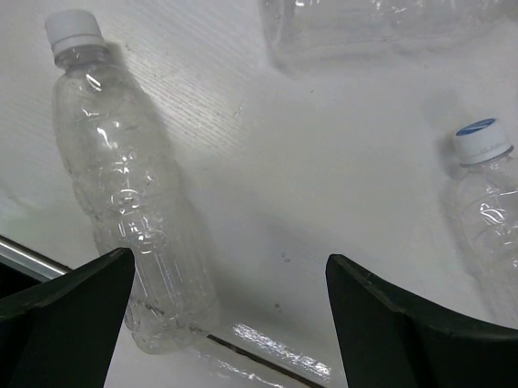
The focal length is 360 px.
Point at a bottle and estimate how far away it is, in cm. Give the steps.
Pixel: (116, 150)
Edge pixels: (75, 196), (173, 160)
Size in pixels = √((173 - 75)² + (196 - 160)²) = 104 px
Physical size ≈ 7.3 cm
Depth = focal length · physical size / size in pixels = 360 · 7.3 / 104 = 25.3 cm
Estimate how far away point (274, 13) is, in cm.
24.9
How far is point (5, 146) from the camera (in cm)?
24.5
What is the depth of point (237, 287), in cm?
28.0
